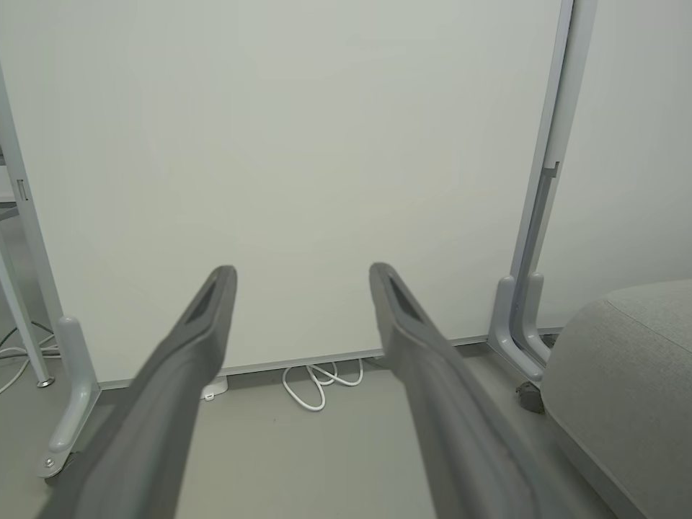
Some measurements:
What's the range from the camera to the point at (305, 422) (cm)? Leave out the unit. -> 74.2
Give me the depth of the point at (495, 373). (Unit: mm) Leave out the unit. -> 901
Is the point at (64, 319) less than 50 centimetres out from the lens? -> no
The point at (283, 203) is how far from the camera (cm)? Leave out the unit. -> 65.9
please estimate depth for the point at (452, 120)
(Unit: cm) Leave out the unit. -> 68.0
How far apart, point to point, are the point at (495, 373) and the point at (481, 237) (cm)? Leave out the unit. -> 35.0
